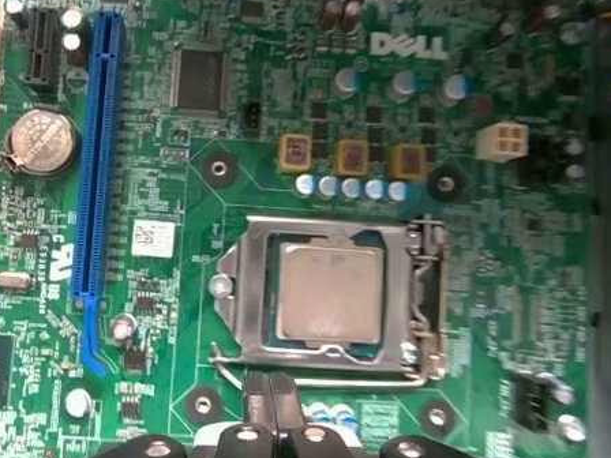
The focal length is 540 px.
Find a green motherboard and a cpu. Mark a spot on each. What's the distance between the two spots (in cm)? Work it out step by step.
Green motherboard: pixel (209, 128), depth ≈ 17.6 cm
Cpu: pixel (328, 293), depth ≈ 16.7 cm
Difference in the image plane ≈ 6.4 cm
Depth difference = 17.6 - 16.7 = 0.9 cm
Straight-line distance = sqrt(difference in the image plane^2 + depth difference^2) = sqrt(6.4^2 + 0.9^2) = 6.5 cm
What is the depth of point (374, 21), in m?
0.180
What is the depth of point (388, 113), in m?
0.178
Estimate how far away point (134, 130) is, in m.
0.175
